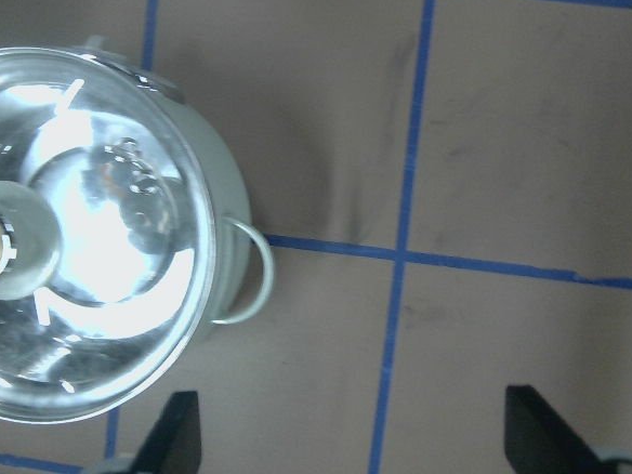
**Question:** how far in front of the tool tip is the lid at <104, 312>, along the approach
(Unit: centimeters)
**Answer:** The lid at <104, 312>: 22.3cm.

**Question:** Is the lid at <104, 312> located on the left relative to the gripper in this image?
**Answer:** yep

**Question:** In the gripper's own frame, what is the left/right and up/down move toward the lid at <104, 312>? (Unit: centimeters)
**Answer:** The gripper should go 17.2cm left and 3.8cm down.

